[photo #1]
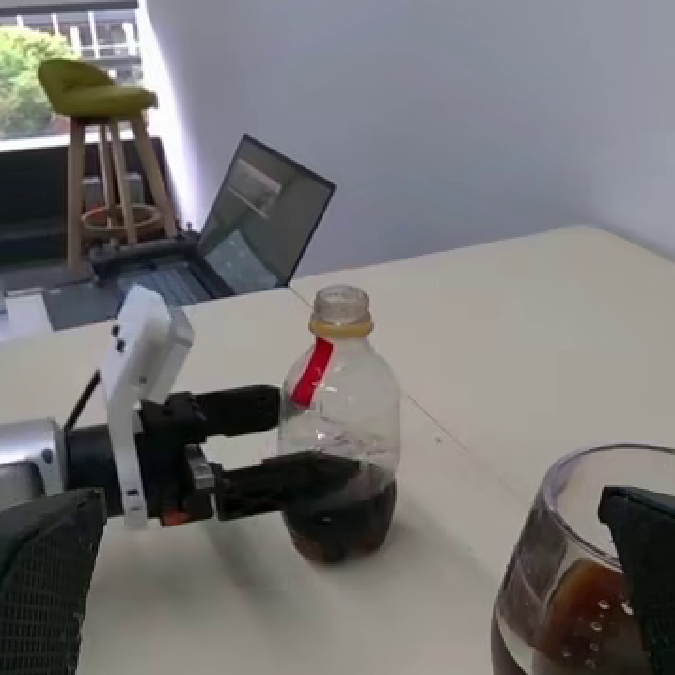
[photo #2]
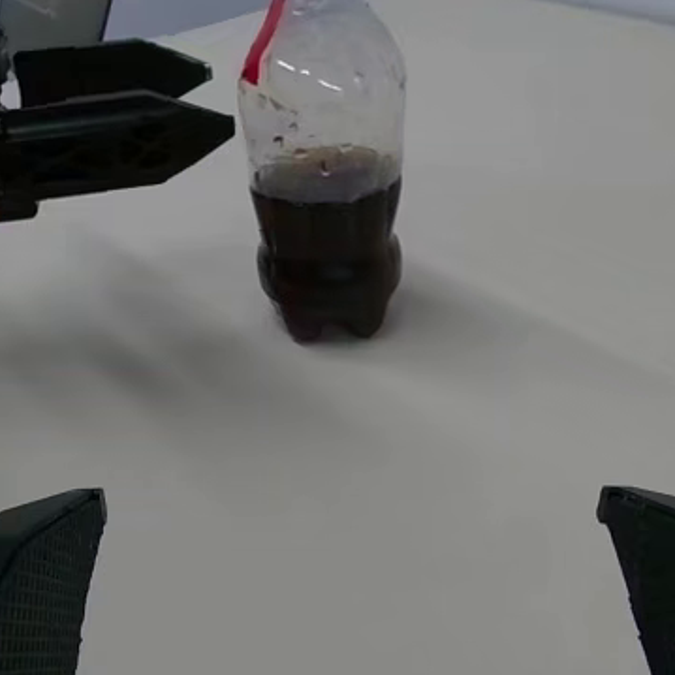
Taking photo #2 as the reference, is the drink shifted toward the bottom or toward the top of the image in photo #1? toward the bottom
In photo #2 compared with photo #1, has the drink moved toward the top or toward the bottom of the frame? toward the top
